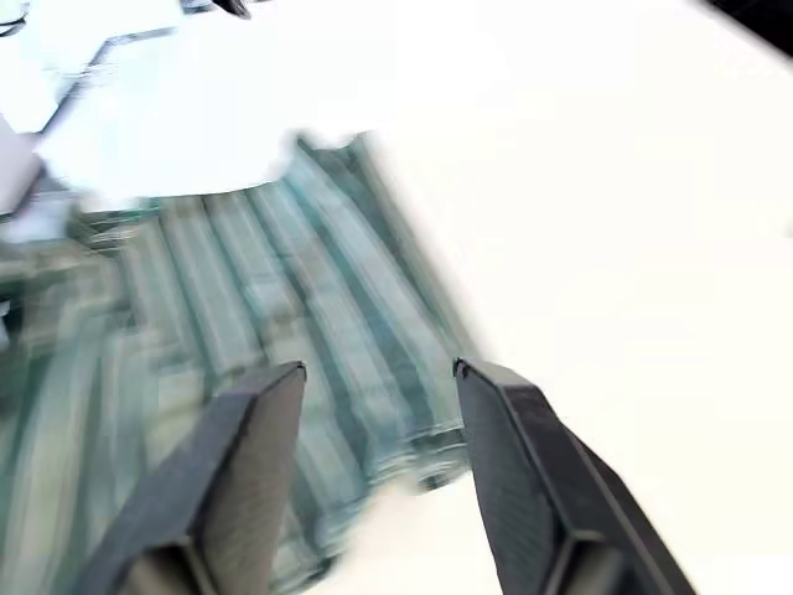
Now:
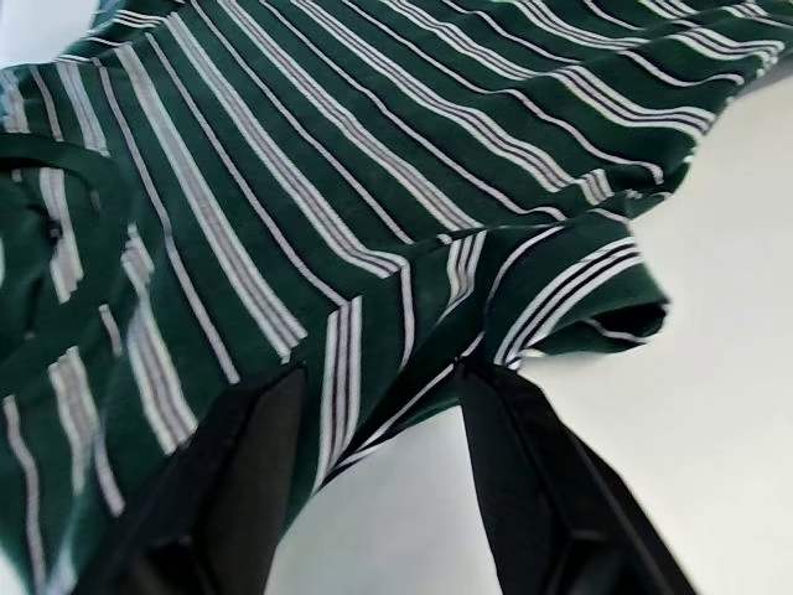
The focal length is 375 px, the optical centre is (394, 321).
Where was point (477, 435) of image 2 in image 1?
on the gripper
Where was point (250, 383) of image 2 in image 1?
on the gripper
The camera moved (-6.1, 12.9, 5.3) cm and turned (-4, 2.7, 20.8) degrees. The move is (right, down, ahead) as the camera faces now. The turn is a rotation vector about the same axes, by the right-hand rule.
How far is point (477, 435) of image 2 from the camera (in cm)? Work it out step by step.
In image 1: it moves with the camera, so can't triangulate
Depth ≈ 8.4 cm
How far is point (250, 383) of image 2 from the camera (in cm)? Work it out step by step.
In image 1: it moves with the camera, so can't triangulate
Depth ≈ 7.9 cm
